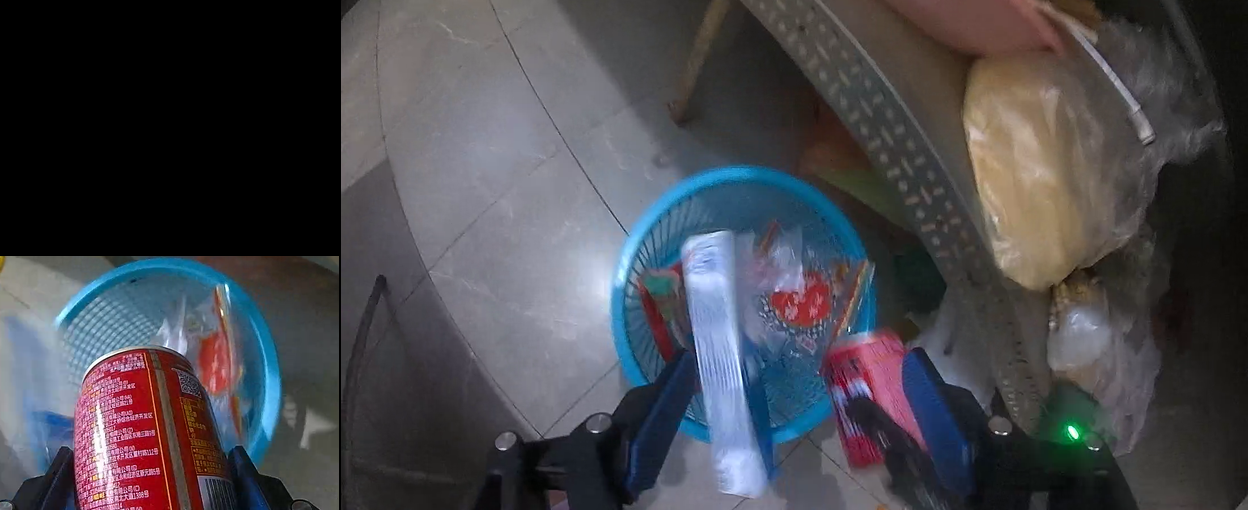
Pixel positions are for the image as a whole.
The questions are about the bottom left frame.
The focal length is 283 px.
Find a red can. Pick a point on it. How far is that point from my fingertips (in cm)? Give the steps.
Where the fingertips would meet: at (158, 460), depth: about 12.9 cm
Red can: at (147, 462), depth: about 8.7 cm
Forward = object depth - fingertip depth = 8.7 - 12.9 = -4.2 cm
Right of the fingertips: about -0.4 cm
Down from the fingertips: about -1.1 cm
Distance = sqrt(forward^2 + right^2 + down^2) = sqrt((-4.2)^2 + (-0.4)^2 + (-1.1)^2) = 4.4 cm
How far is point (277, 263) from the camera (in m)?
0.402
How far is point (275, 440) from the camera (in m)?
0.373
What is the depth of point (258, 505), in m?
0.081
